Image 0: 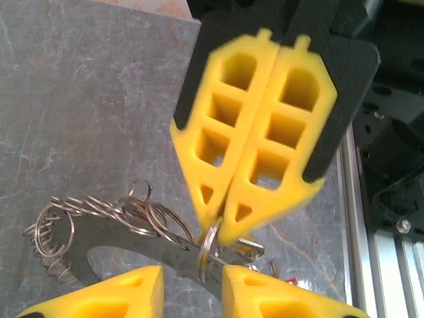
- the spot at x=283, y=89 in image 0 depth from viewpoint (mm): 95
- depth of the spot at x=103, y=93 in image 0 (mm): 427
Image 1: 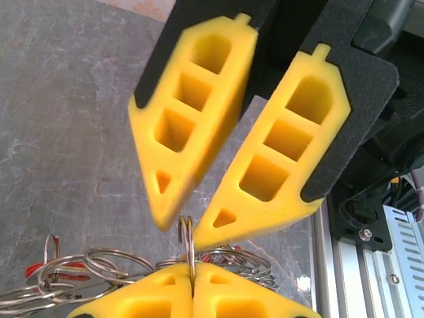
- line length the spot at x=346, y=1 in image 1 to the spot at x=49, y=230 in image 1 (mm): 286
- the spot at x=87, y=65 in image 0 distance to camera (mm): 458
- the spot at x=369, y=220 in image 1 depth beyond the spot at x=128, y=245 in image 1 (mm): 92
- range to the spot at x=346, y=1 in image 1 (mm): 85
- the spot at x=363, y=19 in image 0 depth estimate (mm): 86
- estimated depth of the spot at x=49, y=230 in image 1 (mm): 279
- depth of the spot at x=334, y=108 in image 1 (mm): 84
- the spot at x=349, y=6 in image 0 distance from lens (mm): 87
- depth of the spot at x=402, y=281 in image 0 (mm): 328
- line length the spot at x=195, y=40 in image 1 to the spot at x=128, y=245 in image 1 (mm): 243
